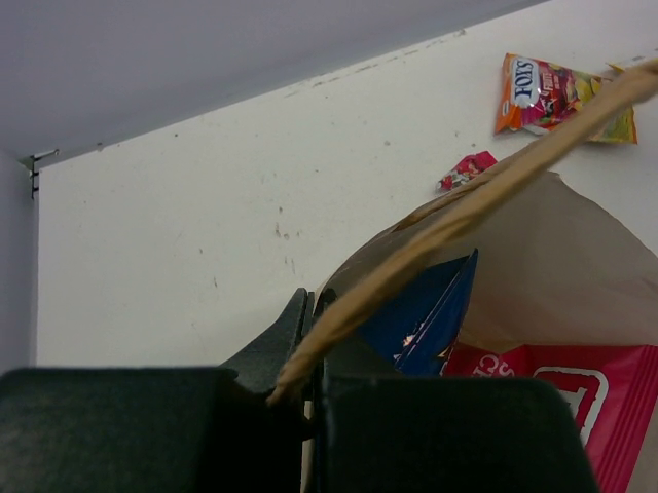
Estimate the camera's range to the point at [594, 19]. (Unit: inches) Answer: 22.9 in
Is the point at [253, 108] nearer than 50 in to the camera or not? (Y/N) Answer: Y
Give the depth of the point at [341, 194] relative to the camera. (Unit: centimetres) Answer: 49.3 cm
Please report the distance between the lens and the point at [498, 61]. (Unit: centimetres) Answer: 56.5 cm
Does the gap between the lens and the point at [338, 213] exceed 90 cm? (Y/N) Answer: N
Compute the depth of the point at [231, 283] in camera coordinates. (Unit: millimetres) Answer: 455 mm
